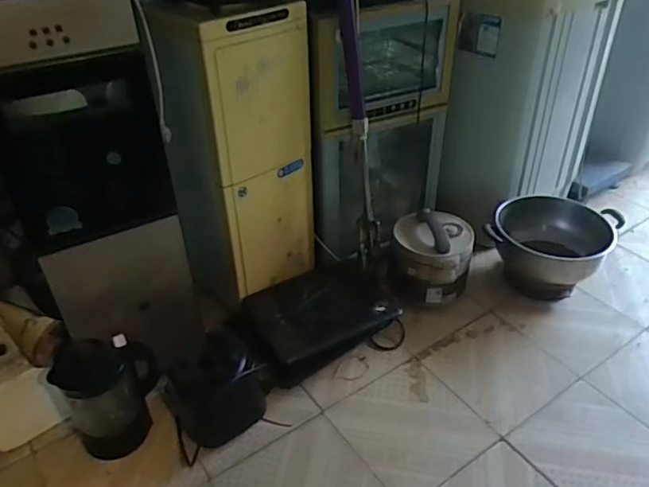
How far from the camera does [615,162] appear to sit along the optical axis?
2.176 m

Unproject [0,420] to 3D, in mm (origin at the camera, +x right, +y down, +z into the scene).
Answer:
(-655, 357, 1092)

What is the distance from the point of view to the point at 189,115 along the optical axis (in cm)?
127.0

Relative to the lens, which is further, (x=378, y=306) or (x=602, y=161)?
(x=602, y=161)

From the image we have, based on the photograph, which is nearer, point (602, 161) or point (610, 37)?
point (610, 37)

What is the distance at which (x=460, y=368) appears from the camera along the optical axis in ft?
4.719

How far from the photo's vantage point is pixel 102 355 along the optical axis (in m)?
1.067

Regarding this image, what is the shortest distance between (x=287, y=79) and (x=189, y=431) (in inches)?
33.21

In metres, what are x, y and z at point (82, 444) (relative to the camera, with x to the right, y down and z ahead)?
(-0.538, 0.446, 1.201)

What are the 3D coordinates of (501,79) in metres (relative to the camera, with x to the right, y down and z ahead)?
(0.511, -0.474, 1.561)

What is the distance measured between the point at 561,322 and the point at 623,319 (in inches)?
7.16

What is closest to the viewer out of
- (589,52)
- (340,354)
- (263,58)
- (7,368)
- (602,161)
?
(7,368)

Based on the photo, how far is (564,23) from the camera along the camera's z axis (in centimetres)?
150.1

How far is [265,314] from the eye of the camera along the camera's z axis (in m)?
1.408

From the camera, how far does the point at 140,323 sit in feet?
4.042

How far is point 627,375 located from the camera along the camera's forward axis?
1.439 meters

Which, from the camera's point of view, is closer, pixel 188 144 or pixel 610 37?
pixel 188 144

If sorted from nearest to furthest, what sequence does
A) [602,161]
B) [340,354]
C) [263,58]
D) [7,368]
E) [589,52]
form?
[7,368], [263,58], [340,354], [589,52], [602,161]

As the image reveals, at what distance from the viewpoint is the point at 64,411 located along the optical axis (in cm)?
124.0

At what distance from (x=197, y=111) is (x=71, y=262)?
0.451m

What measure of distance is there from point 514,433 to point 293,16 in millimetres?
1111

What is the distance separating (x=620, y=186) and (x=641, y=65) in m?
0.467

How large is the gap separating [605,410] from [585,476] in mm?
219
